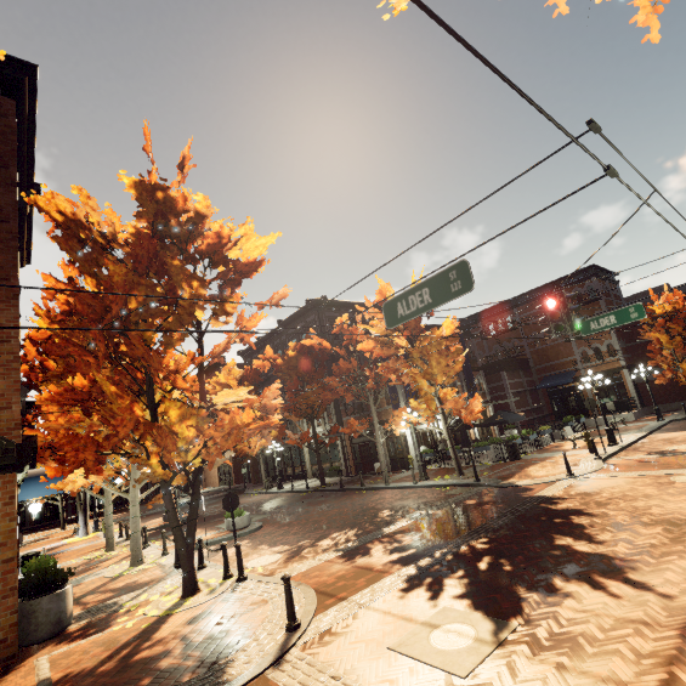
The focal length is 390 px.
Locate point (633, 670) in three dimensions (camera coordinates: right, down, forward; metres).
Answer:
(3.12, 3.52, 3.96)

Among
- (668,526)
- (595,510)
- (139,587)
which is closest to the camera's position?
(668,526)

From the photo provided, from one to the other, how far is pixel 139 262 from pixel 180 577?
28.2 ft

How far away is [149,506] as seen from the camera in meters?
9.51

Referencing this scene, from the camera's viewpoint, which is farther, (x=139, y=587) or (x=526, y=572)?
(x=139, y=587)

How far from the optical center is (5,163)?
10.1 meters

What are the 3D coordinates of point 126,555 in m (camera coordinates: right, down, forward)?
(-8.76, 8.68, 16.05)

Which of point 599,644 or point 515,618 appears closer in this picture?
point 599,644

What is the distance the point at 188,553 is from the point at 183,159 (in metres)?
9.86

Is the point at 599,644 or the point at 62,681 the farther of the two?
the point at 62,681

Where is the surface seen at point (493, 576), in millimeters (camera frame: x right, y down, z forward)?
(2807, 4331, 6997)

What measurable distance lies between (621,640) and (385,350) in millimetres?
15000

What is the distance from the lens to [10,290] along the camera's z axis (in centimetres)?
936

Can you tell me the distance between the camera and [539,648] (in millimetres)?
4665

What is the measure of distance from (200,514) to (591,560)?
968 inches

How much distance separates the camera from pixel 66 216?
9.94 meters

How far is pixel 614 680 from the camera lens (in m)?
3.89

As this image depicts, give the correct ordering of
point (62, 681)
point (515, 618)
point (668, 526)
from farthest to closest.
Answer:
point (668, 526)
point (62, 681)
point (515, 618)

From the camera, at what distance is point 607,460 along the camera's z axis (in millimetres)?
15252

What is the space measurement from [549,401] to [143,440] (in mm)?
34256

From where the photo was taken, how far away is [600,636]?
4623 mm

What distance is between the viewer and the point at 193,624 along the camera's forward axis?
7.51 metres

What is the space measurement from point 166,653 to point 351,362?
18354 millimetres
